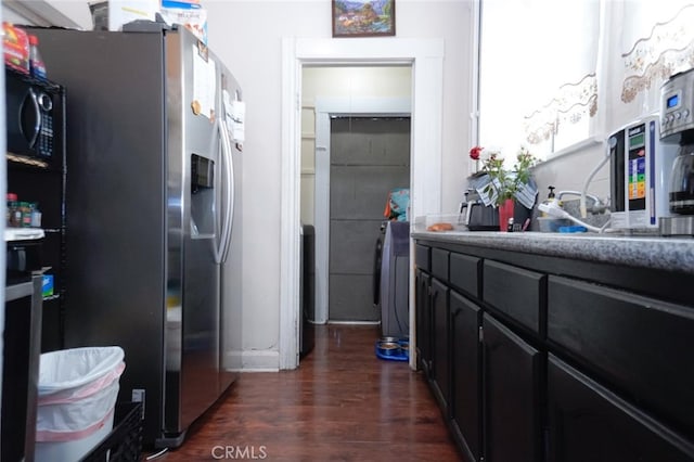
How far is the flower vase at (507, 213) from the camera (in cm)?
183.0
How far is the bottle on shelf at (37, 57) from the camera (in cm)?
131.4
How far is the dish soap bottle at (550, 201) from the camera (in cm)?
147.9
